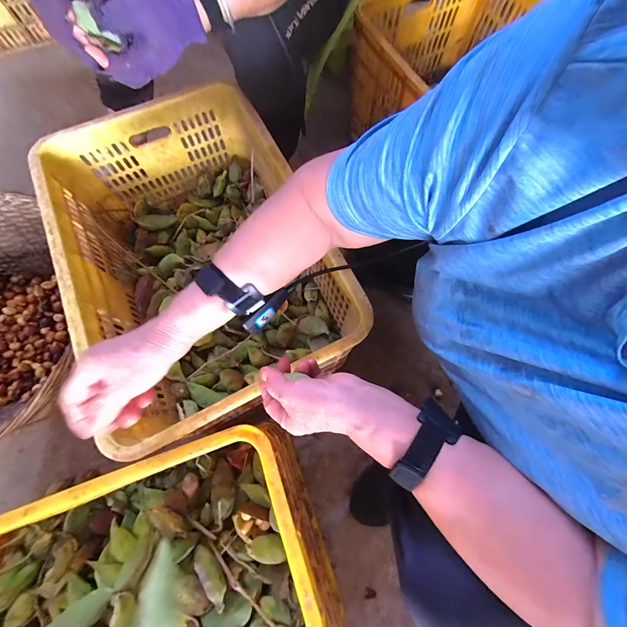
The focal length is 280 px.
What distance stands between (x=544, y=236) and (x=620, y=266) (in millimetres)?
38

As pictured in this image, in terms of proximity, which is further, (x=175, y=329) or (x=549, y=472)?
(x=175, y=329)

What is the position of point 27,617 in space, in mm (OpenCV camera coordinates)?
(-454, 482, 450)

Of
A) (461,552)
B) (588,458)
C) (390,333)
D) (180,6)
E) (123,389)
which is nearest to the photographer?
(588,458)

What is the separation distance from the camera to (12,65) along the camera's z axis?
0.955 m

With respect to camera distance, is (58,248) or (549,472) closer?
(549,472)

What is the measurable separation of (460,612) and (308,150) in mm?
1001

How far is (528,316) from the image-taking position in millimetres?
206

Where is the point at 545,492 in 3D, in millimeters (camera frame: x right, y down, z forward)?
(170, 132, 208)

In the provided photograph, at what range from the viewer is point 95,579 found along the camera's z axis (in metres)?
0.435

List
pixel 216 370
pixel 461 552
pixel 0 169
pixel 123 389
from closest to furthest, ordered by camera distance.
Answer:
pixel 461 552 < pixel 123 389 < pixel 216 370 < pixel 0 169

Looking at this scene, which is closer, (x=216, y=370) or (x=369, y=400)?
(x=369, y=400)

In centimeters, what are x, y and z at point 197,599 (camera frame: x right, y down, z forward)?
(-17.2, 42.5, 42.2)

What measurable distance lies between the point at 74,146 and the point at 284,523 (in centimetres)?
73.5

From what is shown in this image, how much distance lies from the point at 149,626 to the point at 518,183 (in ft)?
1.474

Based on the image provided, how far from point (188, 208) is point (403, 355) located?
0.659 meters

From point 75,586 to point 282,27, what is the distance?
90.3cm

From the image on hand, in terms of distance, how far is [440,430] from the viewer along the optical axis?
0.816 feet

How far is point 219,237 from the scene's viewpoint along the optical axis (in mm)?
679

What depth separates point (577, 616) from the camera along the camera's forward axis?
181 mm

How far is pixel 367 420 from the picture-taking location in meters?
0.251

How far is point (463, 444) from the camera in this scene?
0.242 metres

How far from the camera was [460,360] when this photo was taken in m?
0.250
